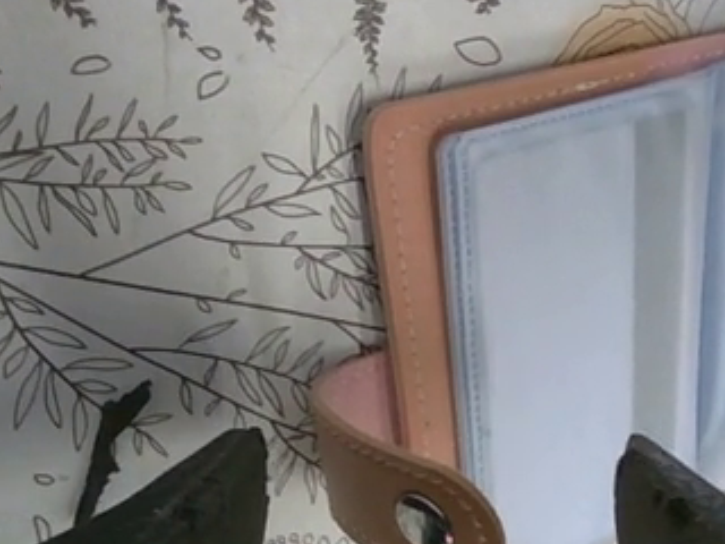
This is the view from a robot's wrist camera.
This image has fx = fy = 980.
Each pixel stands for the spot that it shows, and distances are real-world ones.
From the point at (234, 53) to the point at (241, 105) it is 0.3 in.
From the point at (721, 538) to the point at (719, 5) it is 4.9 in.
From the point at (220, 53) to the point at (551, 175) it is 2.3 in.
